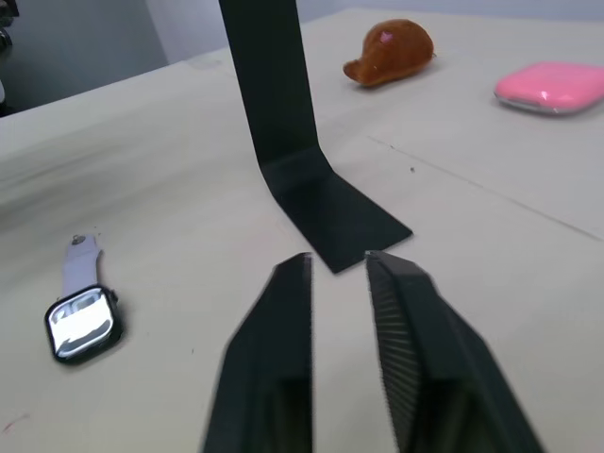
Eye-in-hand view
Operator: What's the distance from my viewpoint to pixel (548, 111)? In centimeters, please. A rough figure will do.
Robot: 33 cm
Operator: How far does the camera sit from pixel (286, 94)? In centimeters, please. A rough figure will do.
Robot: 28 cm
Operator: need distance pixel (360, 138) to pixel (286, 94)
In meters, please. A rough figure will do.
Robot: 0.11 m
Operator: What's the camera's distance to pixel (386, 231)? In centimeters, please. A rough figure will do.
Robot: 25 cm
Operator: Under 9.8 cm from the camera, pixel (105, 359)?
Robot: no
